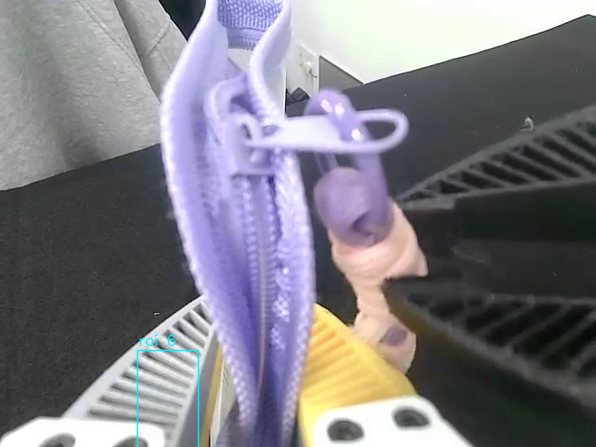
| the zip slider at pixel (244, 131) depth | 85 millimetres. |
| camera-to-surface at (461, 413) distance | 240 millimetres. |
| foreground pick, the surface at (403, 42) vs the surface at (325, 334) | The surface at (325, 334). |
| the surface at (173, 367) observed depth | 92 millimetres. |
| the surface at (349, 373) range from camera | 91 millimetres. |
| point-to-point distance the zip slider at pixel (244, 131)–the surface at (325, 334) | 52 millimetres. |
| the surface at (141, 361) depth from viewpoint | 90 millimetres. |
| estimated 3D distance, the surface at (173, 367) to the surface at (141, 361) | 7 millimetres. |
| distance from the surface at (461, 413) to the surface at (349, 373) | 188 millimetres. |
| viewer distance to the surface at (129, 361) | 89 millimetres. |
